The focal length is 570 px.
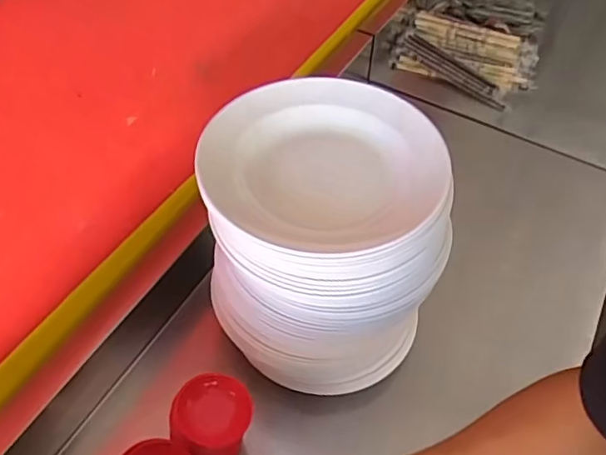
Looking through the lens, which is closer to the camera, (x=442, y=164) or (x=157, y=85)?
(x=442, y=164)

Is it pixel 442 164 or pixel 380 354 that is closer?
pixel 442 164

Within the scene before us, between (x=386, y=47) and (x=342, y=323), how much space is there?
2.402ft

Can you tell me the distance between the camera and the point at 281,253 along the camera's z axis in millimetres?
449

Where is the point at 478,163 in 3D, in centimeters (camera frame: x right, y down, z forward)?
(37.3, -13.6, 120.0)

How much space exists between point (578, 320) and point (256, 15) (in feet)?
2.823

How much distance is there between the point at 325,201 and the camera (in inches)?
20.25

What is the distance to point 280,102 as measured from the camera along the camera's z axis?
1.834 feet

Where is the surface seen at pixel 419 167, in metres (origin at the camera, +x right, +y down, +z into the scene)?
(0.108, -0.055, 0.522)

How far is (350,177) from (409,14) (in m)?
0.710

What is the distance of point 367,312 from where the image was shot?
50.4cm

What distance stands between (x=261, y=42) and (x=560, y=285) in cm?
86.3

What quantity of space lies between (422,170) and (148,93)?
279mm

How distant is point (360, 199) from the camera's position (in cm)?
51.9

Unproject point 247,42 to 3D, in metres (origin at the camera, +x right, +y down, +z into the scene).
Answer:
(-0.123, -0.410, 1.274)

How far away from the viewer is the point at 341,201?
1.695ft

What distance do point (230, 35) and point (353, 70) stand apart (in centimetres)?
34.1

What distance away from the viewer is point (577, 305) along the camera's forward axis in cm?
74.7

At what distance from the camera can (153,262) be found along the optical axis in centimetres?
66.1

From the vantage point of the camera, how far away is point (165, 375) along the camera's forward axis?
74.2 centimetres

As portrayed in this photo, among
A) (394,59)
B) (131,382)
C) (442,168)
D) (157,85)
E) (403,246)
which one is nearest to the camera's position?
(403,246)

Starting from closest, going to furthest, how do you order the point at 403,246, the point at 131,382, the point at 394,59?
1. the point at 403,246
2. the point at 131,382
3. the point at 394,59

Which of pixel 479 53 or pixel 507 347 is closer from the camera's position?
pixel 507 347
